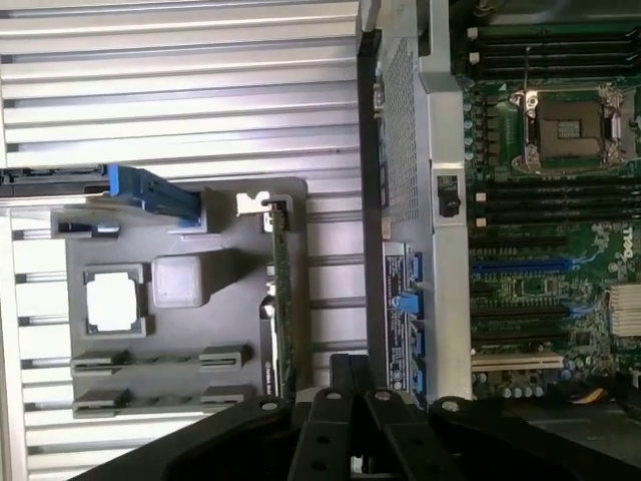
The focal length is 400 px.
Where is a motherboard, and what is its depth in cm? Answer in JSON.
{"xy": [553, 90], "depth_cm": 33.8}
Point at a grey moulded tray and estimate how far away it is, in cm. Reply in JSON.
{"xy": [214, 351], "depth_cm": 34.1}
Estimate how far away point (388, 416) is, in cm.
9.7
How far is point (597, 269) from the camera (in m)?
0.341
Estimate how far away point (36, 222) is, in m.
0.359
